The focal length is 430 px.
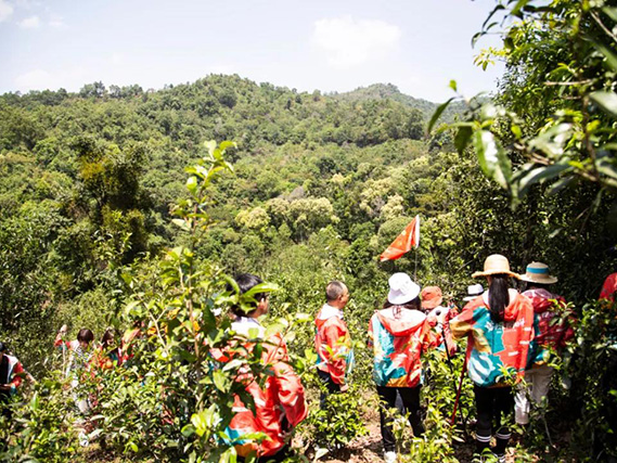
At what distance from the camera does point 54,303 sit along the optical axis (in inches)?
328

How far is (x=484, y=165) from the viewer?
109cm

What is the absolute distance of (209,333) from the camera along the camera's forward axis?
165 centimetres

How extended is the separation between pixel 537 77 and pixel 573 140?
2.34 metres

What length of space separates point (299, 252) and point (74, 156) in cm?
5055

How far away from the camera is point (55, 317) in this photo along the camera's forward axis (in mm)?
8421

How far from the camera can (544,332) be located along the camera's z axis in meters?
3.67

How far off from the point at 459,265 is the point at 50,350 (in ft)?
24.2

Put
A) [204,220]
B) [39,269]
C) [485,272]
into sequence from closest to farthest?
[204,220], [485,272], [39,269]

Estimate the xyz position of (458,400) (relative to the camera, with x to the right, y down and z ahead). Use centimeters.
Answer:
(136, 154, 390)

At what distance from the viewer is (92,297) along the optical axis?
56.6ft

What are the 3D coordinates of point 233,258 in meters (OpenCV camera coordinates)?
(-9.14, 3.32, 52.13)

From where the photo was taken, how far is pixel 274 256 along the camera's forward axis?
1621 inches

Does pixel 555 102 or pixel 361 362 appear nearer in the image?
pixel 555 102

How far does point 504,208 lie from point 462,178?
2.41ft

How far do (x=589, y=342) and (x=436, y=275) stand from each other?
3.77 metres

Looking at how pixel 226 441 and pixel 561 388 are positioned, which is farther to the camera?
pixel 561 388

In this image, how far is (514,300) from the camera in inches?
133

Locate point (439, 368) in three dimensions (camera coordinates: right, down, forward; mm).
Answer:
(1233, 1285, 4023)

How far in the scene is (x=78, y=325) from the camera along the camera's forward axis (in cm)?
1260

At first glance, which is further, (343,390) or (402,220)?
(402,220)

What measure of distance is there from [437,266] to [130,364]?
4.66m

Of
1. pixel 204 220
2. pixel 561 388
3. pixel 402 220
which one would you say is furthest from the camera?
pixel 402 220
